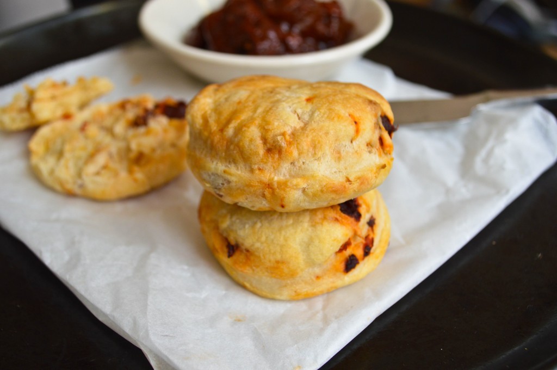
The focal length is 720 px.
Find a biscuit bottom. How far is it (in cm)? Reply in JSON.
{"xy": [297, 245], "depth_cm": 22.5}
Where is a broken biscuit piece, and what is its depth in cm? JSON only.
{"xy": [112, 148], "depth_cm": 28.1}
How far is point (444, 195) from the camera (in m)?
0.274
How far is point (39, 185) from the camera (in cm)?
28.3
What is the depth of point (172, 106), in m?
0.296
